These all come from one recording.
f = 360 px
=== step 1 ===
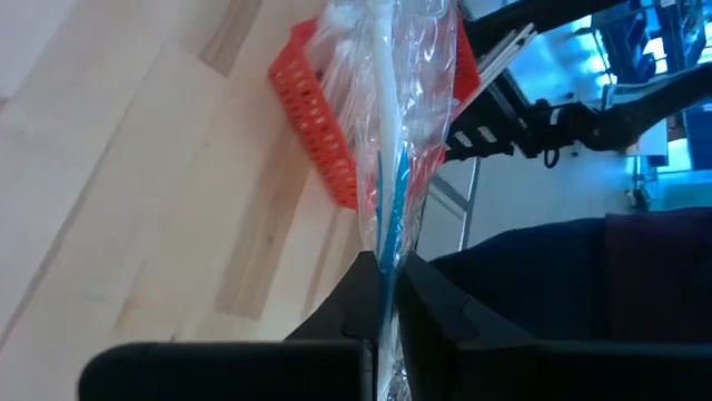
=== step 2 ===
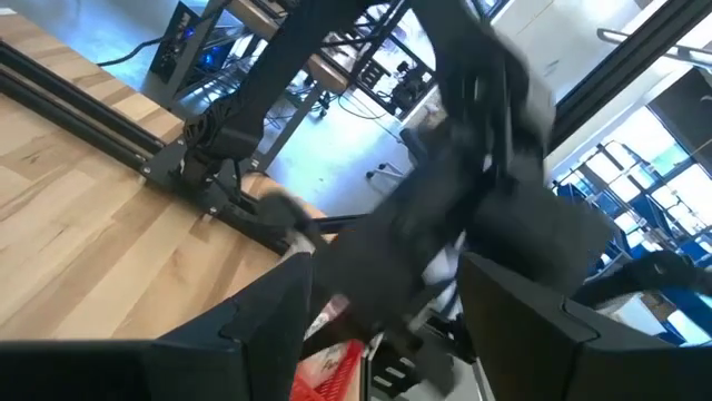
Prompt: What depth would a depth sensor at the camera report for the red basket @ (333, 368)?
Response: 0.45 meters

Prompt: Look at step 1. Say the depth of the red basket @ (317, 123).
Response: 0.26 meters

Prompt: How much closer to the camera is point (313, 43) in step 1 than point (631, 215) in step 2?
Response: 4.05 meters

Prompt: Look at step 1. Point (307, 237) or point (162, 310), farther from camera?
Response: Point (307, 237)

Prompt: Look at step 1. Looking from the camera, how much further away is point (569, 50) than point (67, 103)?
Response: 3.14 meters

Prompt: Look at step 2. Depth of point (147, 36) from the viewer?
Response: 2.57 meters

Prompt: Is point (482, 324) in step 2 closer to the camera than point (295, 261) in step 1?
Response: Yes

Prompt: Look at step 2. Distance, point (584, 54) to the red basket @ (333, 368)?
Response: 4.54 meters

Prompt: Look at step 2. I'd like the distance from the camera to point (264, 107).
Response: 0.48 meters

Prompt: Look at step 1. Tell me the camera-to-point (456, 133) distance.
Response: 0.60 meters

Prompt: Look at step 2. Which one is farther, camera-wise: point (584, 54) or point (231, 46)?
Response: Point (584, 54)

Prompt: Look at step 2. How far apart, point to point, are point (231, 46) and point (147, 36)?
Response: 0.68 meters

